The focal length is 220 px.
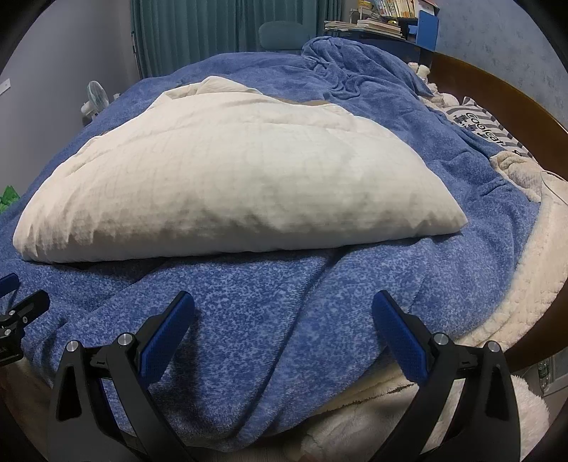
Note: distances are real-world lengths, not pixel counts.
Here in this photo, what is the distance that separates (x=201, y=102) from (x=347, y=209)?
0.744 ft

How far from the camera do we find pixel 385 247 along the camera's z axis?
0.485ft

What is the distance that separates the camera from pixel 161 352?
0.07 m

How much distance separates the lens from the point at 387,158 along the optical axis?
0.515 ft

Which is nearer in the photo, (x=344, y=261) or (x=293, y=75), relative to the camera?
(x=344, y=261)

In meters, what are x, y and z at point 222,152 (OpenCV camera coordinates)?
(-0.043, -0.056, 0.141)

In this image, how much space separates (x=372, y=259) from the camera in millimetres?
138

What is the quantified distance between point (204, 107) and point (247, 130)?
10.5 centimetres

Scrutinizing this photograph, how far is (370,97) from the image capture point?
0.55 m

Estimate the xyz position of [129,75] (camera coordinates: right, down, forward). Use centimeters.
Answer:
(-183.0, -186.8, 156.7)

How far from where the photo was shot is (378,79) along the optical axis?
60.0cm

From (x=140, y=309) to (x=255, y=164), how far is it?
12.5cm

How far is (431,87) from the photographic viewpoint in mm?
769

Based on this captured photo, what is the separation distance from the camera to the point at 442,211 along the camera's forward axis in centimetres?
14.3

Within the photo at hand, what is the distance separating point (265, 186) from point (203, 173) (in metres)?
0.04

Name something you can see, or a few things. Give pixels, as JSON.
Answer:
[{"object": "wooden headboard", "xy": [497, 96]}, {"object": "cream throw", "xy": [525, 284]}, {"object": "striped pillow", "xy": [486, 128]}]

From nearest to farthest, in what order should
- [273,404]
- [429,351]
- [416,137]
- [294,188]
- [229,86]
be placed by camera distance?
[429,351] → [273,404] → [294,188] → [229,86] → [416,137]

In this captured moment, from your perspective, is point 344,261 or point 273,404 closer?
point 273,404
